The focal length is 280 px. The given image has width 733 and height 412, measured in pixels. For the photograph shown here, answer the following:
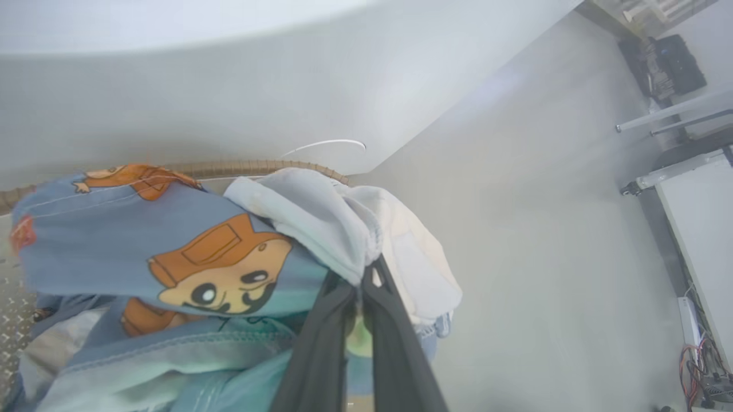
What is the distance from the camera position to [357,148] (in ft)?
1.091

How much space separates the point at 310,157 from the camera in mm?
303
